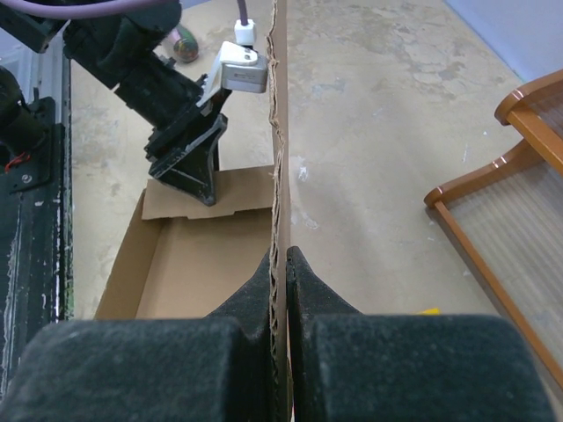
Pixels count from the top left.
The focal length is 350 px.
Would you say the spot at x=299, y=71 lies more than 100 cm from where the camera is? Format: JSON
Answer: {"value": false}
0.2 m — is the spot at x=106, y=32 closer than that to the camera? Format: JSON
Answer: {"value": false}
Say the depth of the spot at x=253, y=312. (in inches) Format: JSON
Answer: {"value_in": 3.1}
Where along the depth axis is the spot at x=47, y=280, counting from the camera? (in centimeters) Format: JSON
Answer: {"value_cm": 46.5}
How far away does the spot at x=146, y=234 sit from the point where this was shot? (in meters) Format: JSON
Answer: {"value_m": 0.434}
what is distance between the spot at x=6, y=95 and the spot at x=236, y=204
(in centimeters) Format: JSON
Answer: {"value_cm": 38.9}
